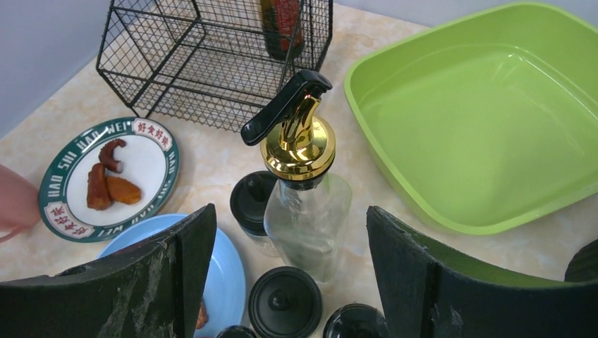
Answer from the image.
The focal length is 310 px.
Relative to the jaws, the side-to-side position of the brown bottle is 0.020 m to the left.
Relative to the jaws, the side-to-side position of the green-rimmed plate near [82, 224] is 0.288 m to the left.
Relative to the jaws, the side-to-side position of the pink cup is 0.357 m to the left.
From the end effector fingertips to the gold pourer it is 0.041 m.
